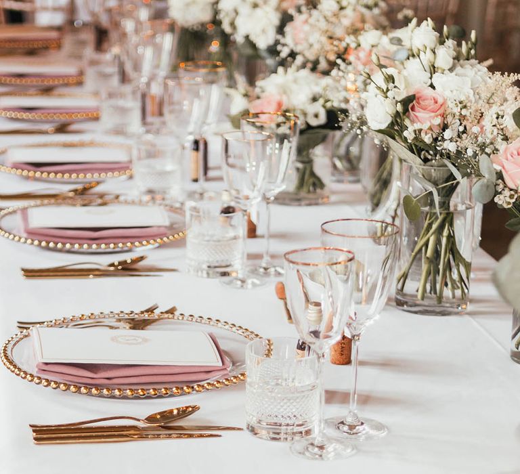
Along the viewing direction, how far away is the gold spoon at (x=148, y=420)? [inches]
About 59.8 inches.
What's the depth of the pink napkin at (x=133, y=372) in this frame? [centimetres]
About 158.0 centimetres.
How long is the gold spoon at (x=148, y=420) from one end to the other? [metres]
About 0.189 metres.
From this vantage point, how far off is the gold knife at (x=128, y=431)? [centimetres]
About 149.6 centimetres.
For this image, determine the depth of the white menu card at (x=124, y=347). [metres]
About 1.630 metres.
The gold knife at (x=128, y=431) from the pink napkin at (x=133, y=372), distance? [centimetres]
About 10.1 centimetres.
